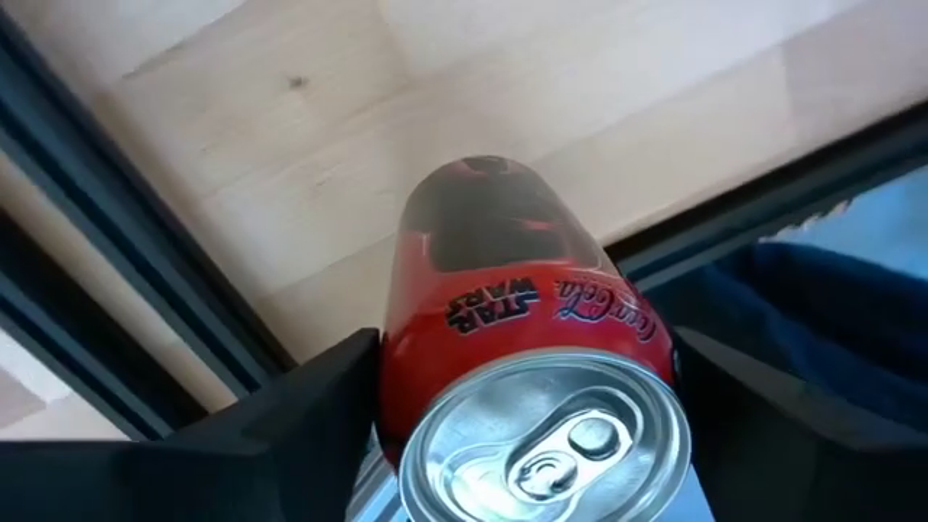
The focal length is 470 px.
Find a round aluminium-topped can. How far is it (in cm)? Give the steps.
Location: (548, 442)
Edge pixels: (412, 435), (689, 435)
Size in pixels = 689 - 412 = 277 px
Actual size ≈ 4.8 cm
Depth = focal length · actual size / size in pixels = 470 · 4.8 / 277 = 8.1 cm
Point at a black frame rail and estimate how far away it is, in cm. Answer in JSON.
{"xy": [65, 154], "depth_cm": 15.9}
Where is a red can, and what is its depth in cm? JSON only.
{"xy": [511, 287], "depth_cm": 8.2}
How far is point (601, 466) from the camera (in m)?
0.09
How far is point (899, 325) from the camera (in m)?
0.60
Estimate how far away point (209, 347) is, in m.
0.19
